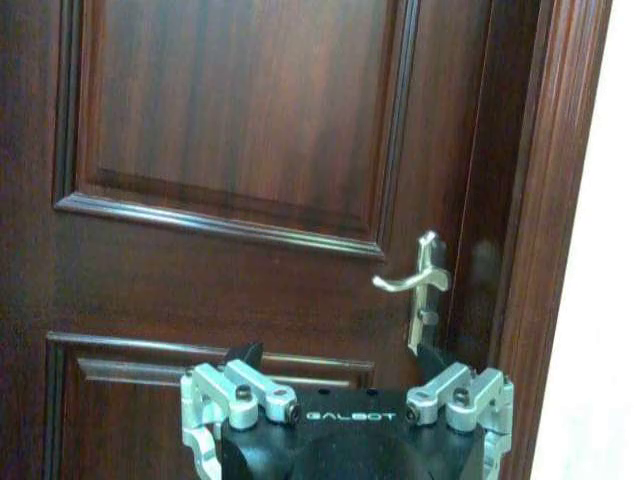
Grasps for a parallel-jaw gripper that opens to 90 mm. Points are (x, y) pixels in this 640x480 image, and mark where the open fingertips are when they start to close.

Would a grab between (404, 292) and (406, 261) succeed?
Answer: Yes

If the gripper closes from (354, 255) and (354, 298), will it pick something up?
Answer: No

